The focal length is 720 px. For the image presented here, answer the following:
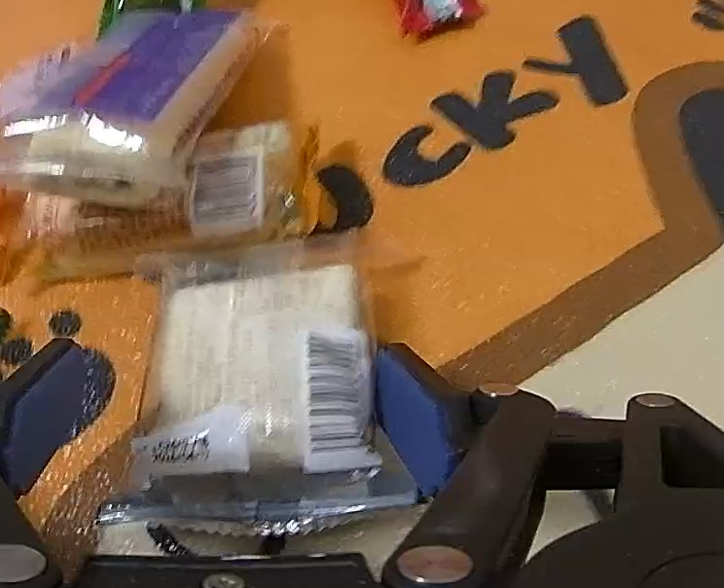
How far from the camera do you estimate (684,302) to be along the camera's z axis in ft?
0.599

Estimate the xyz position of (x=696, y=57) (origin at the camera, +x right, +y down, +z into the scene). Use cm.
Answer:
(12.4, -7.8, 23.3)

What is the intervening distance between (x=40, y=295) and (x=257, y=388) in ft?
0.385

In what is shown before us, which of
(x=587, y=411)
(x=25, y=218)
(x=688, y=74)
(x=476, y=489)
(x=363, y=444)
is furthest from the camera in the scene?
(x=688, y=74)

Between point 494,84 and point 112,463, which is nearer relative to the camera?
point 112,463

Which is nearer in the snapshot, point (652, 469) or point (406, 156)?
point (652, 469)

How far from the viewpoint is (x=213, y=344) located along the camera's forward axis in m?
0.141

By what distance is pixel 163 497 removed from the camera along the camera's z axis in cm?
12.9

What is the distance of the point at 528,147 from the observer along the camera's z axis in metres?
0.222

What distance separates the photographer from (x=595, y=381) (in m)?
0.175

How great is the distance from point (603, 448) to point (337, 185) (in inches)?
5.89

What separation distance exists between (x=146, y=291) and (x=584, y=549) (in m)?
0.172

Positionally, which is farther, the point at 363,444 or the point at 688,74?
the point at 688,74

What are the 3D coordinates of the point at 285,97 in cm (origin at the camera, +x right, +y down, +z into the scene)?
(-2.7, -7.0, 25.4)

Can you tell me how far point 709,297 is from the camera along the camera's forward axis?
18.2 centimetres

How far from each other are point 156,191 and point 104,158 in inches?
0.63

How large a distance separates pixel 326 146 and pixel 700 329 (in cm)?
13.1

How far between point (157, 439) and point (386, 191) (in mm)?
118

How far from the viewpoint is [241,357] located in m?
0.139

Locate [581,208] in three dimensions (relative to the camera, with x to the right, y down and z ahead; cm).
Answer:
(6.4, -2.3, 20.5)

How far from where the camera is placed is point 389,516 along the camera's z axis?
146mm

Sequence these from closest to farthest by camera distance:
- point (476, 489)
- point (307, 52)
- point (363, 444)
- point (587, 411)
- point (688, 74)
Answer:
point (476, 489) < point (363, 444) < point (587, 411) < point (688, 74) < point (307, 52)

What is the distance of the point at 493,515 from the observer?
0.073 m
